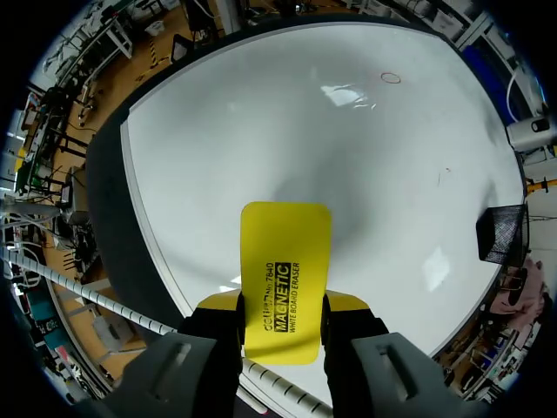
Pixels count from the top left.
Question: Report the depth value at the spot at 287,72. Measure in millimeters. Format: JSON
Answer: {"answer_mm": 175}

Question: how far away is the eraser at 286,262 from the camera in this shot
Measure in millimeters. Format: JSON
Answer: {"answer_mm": 89}

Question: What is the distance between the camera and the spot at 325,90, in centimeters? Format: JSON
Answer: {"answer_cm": 17.3}

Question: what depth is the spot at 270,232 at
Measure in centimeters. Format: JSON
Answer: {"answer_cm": 8.9}

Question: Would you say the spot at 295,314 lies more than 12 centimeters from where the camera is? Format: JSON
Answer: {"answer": false}

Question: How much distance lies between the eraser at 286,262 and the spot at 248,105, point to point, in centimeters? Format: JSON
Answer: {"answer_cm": 16.9}

